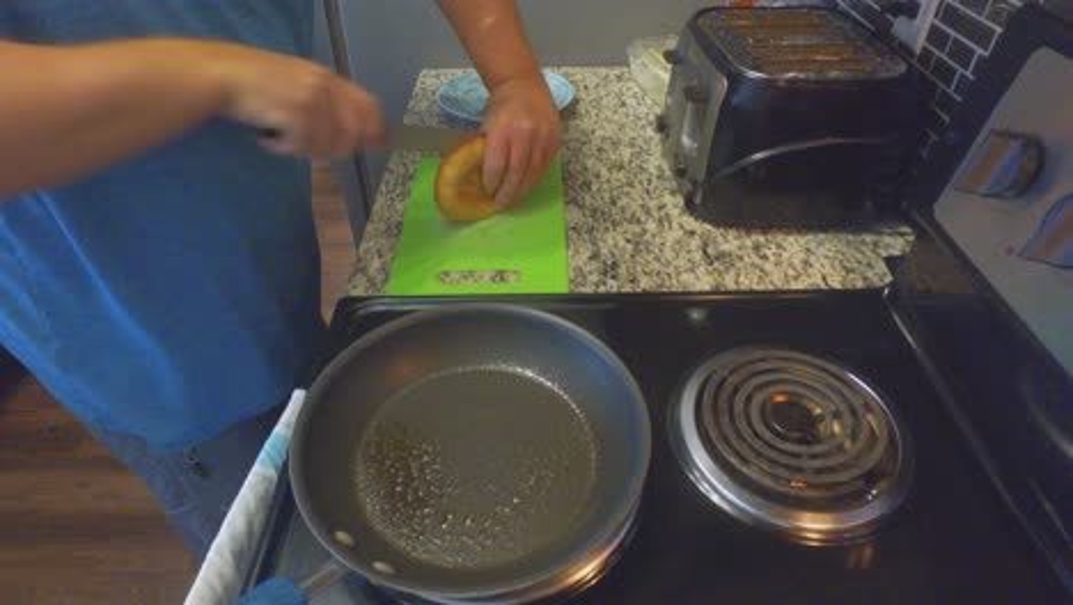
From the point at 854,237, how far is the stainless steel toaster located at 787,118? 175mm
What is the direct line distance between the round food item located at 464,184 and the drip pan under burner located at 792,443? 455mm
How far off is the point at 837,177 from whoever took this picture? 852mm
